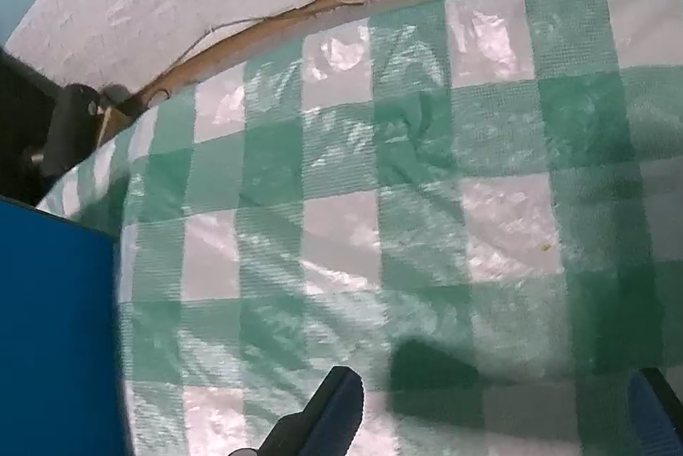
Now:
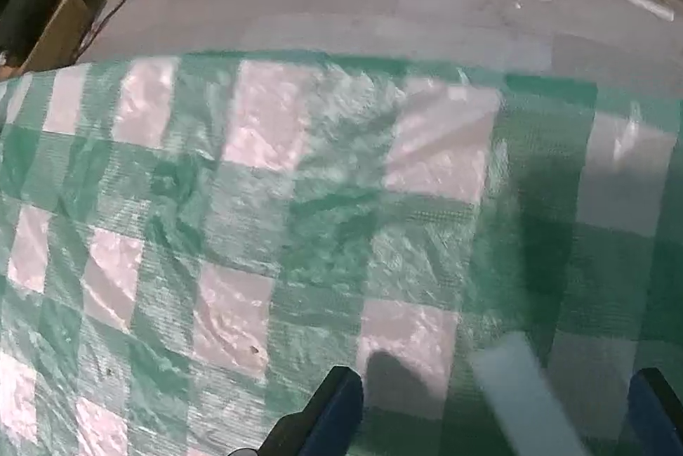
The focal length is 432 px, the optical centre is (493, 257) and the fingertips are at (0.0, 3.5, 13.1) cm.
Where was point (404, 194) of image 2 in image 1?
[635, 70]
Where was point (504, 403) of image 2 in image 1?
out of view
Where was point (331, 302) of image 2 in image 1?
[610, 174]
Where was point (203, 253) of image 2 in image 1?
[461, 172]
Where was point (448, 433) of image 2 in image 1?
out of view
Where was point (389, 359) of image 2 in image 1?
[675, 208]
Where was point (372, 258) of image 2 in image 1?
[631, 127]
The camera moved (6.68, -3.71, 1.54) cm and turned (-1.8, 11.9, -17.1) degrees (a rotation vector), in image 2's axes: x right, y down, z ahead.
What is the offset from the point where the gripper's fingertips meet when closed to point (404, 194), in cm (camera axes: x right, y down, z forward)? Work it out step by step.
Match in image 1: (635, 70)
Lens distortion: too large to triangulate
Estimated depth ≈ 12.7 cm
Right of the camera = (x - centre x) · depth / focal length = (404 - 493) · 12.7 / 432 = -2.6 cm
Down from the camera = (y - centre y) · depth / focal length = (194 - 257) · 12.7 / 432 = -1.9 cm
Offset = (right, down, depth) - fingertips = (-2.6, -1.9, 12.7) - (0.0, 3.5, 13.1) = (-2.6, -5.4, -0.4) cm
Is that point where the fingertips would close? no
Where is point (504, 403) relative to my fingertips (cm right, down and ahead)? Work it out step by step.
Match in image 1: out of view, so can't triangulate
Estimated depth ≈ 13.0 cm
Right of the camera ≈ 0.4 cm
Down from the camera ≈ 4.6 cm
Offset = (right, down, depth) - fingertips = (0.4, 4.6, 13.0) - (0.0, 3.5, 13.1) = (0.4, 1.1, -0.1) cm
Is that point where the fingertips would close? maybe
